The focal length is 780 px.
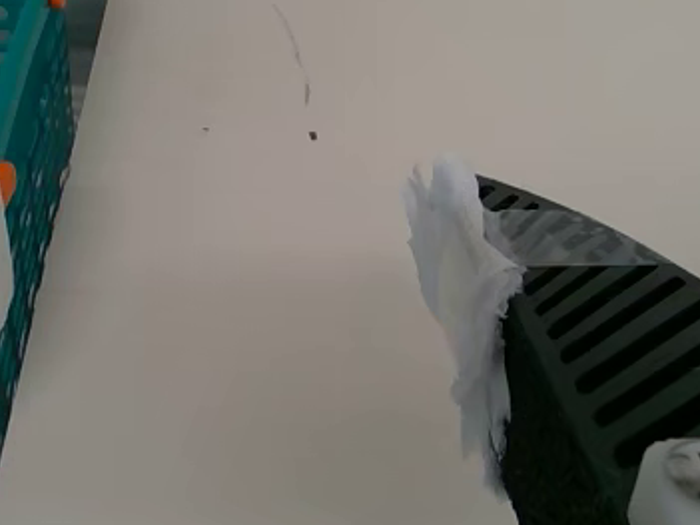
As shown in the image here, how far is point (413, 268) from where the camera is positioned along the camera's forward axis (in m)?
0.377

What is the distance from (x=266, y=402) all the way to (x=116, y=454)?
64 millimetres

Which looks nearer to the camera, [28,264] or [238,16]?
[28,264]

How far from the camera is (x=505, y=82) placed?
0.461 metres

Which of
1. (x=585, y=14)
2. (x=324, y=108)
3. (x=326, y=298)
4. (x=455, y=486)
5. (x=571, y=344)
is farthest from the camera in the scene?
(x=585, y=14)

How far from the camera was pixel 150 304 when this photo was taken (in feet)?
1.163

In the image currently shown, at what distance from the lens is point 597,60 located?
1.571 ft

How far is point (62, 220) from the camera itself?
1.240 ft

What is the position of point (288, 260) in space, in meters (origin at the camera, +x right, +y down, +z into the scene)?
(-0.030, -0.001, 0.375)

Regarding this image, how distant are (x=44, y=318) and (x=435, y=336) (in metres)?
0.177

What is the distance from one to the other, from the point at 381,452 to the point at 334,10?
0.294m

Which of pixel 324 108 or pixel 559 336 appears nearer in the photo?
pixel 559 336

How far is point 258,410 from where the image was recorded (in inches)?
12.92

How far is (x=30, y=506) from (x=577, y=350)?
265mm

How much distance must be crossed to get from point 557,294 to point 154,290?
0.286 meters

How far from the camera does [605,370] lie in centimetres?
9.0

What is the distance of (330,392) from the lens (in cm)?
33.6

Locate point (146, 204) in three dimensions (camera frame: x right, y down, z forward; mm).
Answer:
(-104, -30, 389)

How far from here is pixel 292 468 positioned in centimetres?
31.4

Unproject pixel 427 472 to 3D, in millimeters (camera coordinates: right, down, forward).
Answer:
(30, 82, 319)

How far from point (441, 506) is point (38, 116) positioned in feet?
0.819

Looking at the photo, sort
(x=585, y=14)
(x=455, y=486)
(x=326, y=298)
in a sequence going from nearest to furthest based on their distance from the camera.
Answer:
1. (x=455, y=486)
2. (x=326, y=298)
3. (x=585, y=14)

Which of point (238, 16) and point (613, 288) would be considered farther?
point (238, 16)
